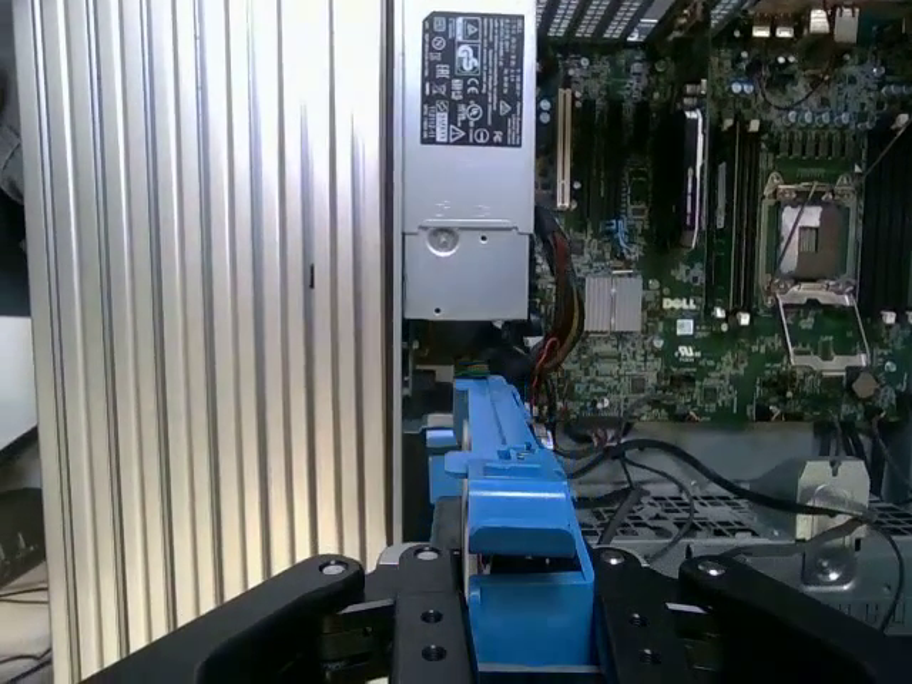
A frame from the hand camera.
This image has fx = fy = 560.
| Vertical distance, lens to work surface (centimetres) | 45.0 |
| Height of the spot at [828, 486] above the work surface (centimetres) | 10.5 |
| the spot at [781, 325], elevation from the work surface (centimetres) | 2.5 |
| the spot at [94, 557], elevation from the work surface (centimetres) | 0.0 |
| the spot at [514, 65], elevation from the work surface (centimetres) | 17.0 |
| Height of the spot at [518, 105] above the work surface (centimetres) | 17.0 |
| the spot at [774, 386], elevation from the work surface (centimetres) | 2.5 |
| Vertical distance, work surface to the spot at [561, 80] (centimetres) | 2.5 |
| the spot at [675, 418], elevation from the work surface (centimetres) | 2.2 |
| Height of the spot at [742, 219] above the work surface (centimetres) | 2.9 |
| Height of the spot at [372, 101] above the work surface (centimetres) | 0.0 |
